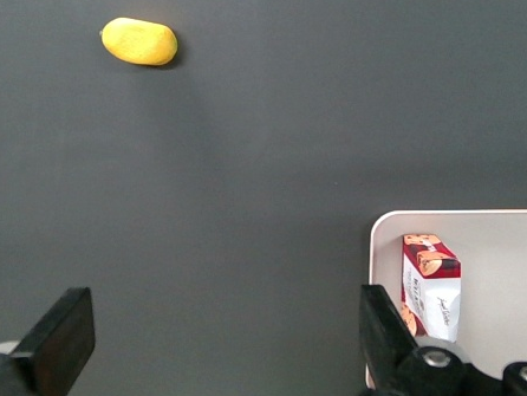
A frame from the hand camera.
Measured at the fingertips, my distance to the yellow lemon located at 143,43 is 399 mm.
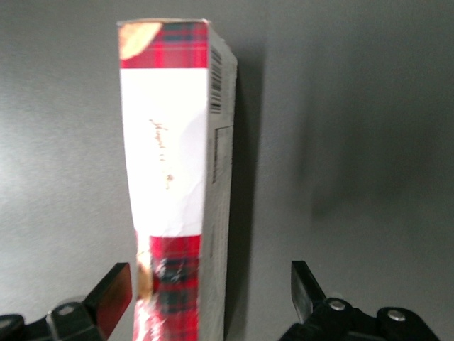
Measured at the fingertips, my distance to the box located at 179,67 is 110 mm.
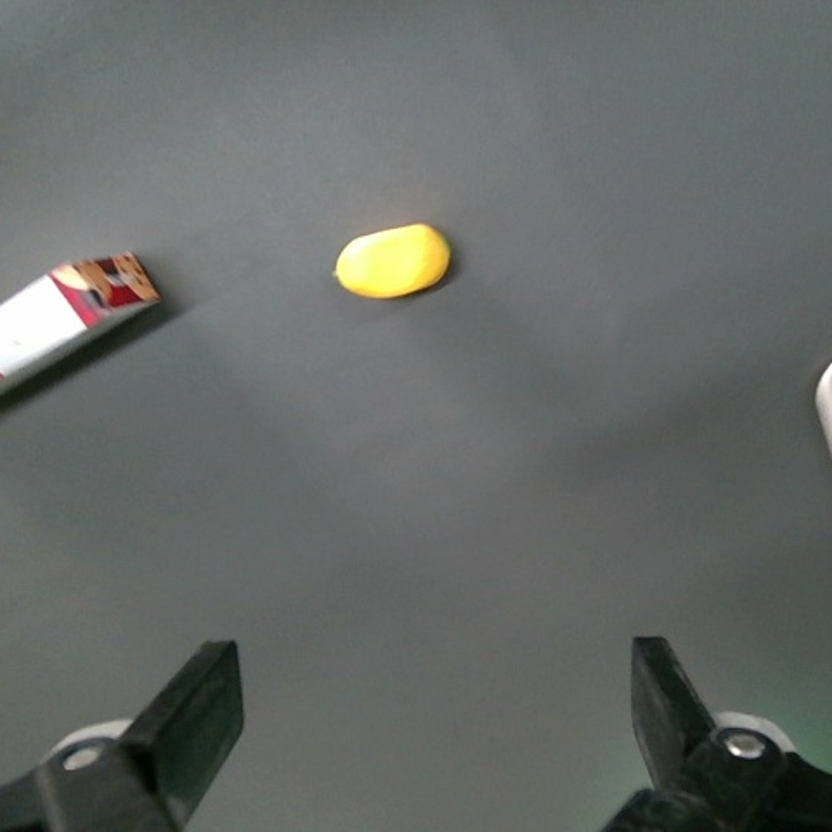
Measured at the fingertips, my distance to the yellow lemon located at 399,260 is 384 mm.
